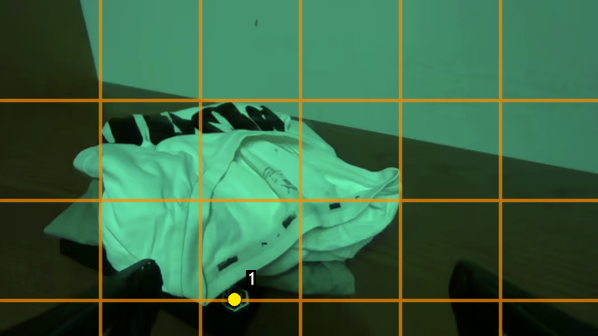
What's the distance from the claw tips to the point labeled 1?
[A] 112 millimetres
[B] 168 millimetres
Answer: [B]
